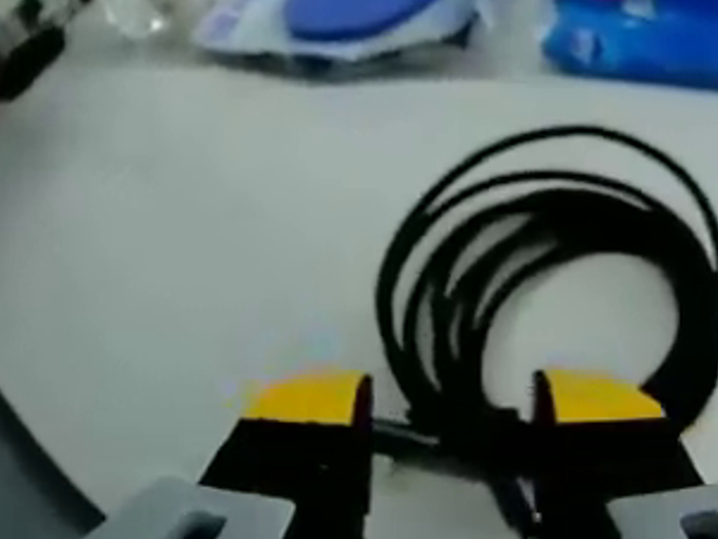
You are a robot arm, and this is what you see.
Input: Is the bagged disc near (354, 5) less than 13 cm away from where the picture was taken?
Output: nope
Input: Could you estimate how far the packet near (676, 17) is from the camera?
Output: The packet near (676, 17) is at a depth of 17.9 cm.
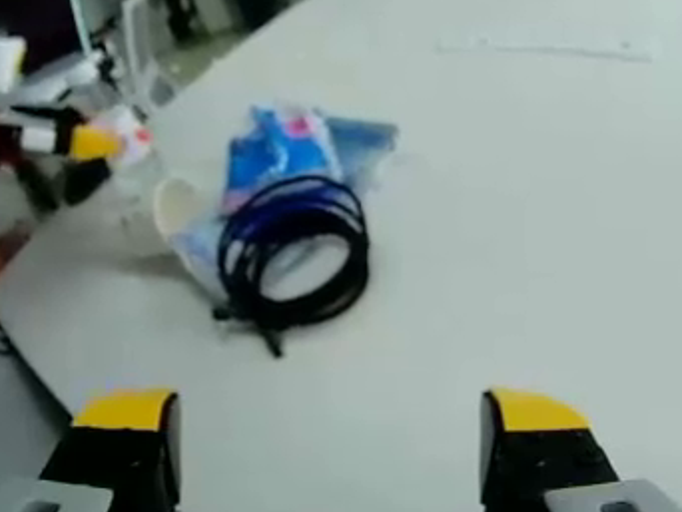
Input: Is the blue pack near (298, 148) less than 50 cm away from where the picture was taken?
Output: yep
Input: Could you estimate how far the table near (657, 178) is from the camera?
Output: The table near (657, 178) is at a depth of 26.2 cm.
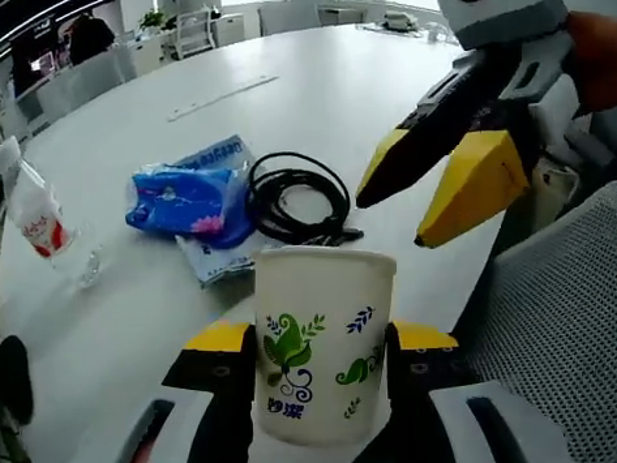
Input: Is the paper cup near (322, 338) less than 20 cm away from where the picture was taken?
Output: yep
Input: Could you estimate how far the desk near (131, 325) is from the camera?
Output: The desk near (131, 325) is at a depth of 20.4 cm.
